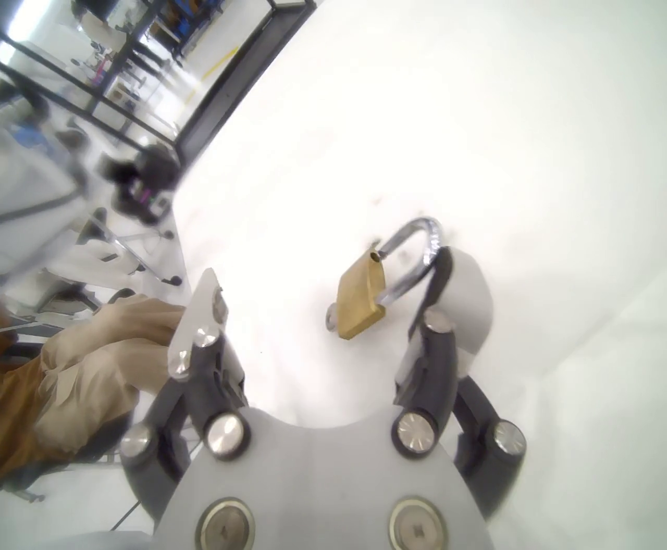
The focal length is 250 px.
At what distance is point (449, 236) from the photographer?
5.77 inches

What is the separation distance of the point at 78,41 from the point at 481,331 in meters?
3.496

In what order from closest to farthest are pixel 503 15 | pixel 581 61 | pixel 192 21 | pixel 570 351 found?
pixel 570 351 < pixel 581 61 < pixel 503 15 < pixel 192 21

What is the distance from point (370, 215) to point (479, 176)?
2.84 inches

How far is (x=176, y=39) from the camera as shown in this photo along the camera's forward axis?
2777 mm

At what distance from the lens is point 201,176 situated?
14.79 inches

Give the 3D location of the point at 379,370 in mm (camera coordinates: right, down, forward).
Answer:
(30, 62, 147)

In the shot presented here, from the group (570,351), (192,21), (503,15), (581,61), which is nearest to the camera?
(570,351)

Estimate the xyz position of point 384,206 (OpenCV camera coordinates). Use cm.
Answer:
(4.1, -4.2, 17.8)

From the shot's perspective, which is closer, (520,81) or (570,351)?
(570,351)

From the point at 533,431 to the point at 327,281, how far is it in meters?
0.138

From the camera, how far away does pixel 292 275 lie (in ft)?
0.687

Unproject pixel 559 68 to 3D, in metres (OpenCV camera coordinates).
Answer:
(0.144, -0.122, 0.138)

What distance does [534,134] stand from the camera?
0.448 ft

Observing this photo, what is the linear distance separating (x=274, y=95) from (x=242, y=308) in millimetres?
275

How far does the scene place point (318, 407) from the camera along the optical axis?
0.163 m

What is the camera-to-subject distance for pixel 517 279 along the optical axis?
0.122m

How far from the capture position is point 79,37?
74.96 inches

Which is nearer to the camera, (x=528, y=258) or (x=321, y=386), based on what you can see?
(x=528, y=258)

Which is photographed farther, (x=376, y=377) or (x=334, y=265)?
(x=334, y=265)

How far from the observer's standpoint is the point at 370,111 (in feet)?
0.707

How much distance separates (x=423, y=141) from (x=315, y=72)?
0.191m

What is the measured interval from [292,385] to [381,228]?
12.8 centimetres
